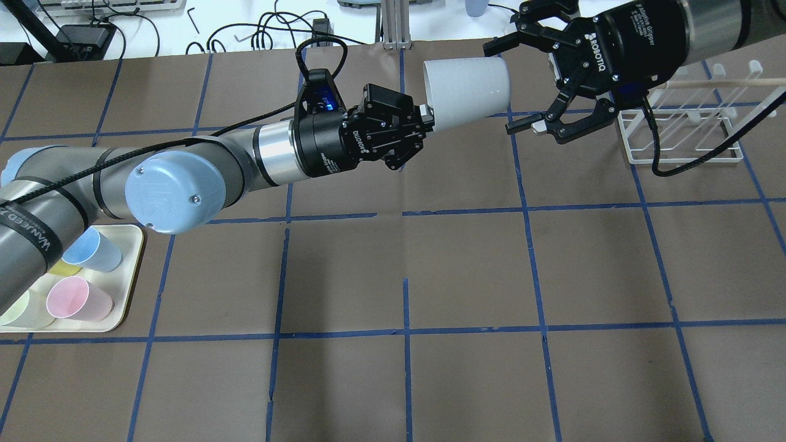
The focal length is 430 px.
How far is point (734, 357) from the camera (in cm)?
74.2
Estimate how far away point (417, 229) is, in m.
0.868
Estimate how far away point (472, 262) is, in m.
0.834
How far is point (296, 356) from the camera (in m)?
0.775
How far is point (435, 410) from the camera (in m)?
0.725
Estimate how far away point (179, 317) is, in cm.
82.1
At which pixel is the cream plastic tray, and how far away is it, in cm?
(119, 283), 85.1 cm
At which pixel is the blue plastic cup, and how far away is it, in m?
(94, 252), 0.806 m
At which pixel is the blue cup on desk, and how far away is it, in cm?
(474, 8), 118.0 cm
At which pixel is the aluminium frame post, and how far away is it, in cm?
(395, 13), 97.3 cm
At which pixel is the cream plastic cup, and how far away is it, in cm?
(33, 312), 77.8 cm
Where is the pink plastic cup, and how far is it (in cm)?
(70, 296), 80.5 cm
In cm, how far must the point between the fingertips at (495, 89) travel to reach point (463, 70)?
4.5
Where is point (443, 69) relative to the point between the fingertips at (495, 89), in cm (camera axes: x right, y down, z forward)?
-5.8, -1.4, -2.1
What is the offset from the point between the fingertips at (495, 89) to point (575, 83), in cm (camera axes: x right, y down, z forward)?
6.9, 0.7, -4.0
